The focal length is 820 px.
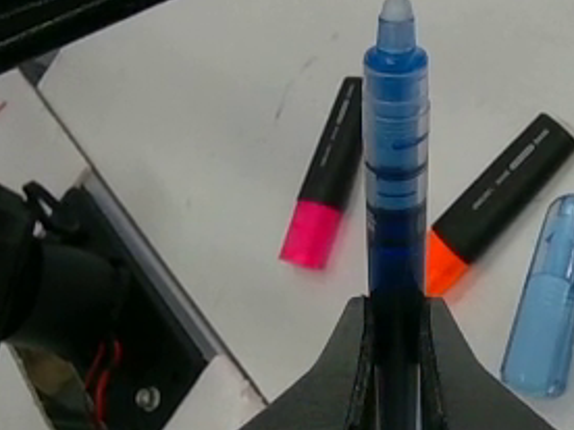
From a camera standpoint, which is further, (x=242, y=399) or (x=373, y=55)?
(x=242, y=399)

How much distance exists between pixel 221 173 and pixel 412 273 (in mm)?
375

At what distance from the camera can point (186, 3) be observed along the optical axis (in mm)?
583

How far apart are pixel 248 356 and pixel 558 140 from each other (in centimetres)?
20.0

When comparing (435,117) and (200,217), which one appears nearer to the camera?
(435,117)

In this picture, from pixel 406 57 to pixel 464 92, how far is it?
29.5 centimetres

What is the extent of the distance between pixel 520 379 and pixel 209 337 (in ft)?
0.65

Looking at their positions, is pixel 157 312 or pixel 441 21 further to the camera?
pixel 157 312

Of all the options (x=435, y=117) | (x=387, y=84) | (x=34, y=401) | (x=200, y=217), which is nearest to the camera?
(x=387, y=84)

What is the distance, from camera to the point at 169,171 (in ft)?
1.76

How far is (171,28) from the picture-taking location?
0.58m

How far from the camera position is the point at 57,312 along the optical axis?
47.4 centimetres

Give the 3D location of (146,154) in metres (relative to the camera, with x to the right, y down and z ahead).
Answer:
(-0.091, -0.040, 0.558)

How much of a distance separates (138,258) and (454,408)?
1.452 ft

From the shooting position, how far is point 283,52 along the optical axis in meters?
0.50

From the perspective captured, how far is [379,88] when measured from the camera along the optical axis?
11.5cm

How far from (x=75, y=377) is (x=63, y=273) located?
7.9cm

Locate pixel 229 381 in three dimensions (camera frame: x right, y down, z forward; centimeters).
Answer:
(-2.9, 8.7, 43.9)

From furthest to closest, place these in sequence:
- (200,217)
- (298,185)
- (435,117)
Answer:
(200,217)
(298,185)
(435,117)

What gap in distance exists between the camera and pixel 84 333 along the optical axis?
1.609 ft

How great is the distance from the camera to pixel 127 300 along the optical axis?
501mm

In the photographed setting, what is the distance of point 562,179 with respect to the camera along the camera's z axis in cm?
34.6

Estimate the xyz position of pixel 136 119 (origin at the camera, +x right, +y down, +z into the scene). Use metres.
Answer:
(-0.101, -0.066, 0.580)
